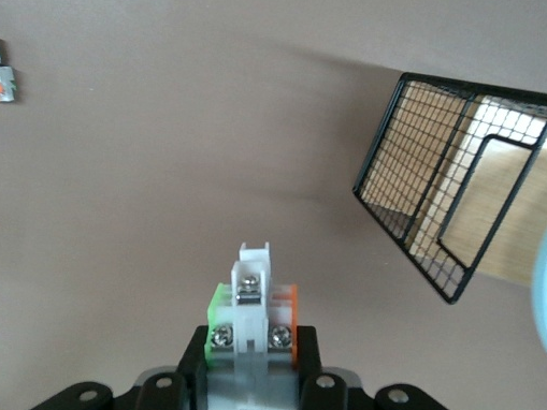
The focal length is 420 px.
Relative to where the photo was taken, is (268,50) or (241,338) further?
(268,50)

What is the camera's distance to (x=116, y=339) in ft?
1.890

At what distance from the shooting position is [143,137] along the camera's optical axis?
18.99 inches

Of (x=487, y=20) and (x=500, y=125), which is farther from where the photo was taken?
(x=487, y=20)

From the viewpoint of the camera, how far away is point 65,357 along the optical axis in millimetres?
579

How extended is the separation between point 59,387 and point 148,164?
365mm

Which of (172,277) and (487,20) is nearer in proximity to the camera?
(487,20)

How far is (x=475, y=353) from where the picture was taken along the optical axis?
25.33 inches

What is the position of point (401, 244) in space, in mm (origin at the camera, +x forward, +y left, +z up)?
(388, -120, -37)

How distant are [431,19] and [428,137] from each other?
159mm

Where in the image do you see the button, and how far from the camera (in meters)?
[253, 305], 0.133 meters

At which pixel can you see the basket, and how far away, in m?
(437, 192), 0.364 m

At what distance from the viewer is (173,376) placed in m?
0.121

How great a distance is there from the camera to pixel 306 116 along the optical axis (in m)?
0.489

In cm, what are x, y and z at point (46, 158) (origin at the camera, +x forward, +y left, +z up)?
(48.1, 26.1, 5.4)

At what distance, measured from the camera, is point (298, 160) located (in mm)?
507

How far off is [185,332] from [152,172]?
23.4 centimetres

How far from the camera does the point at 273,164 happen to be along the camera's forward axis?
1.661ft

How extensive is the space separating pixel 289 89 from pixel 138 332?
0.383 m
